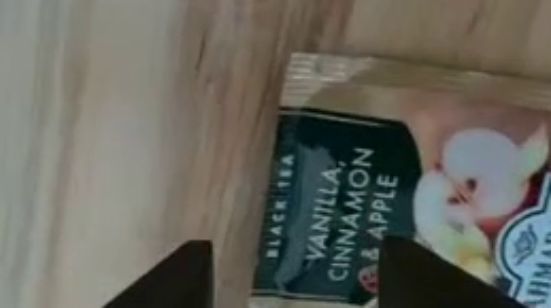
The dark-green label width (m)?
About 0.030 m
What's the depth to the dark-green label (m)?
About 0.138 m
